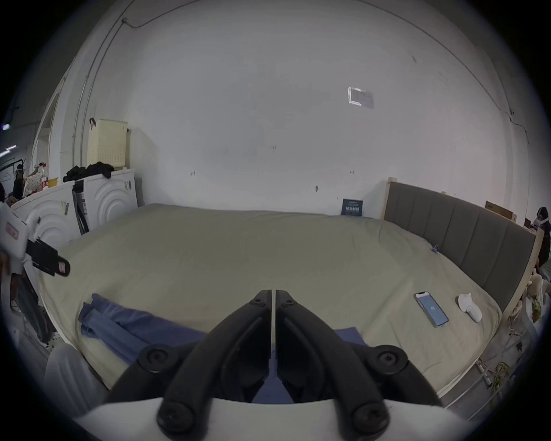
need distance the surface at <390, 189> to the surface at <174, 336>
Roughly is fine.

~1422 mm

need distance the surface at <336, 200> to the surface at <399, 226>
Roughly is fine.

~512 mm

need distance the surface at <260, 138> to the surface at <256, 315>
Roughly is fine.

~1197 mm

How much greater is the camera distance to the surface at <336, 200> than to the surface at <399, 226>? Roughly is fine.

~320 mm

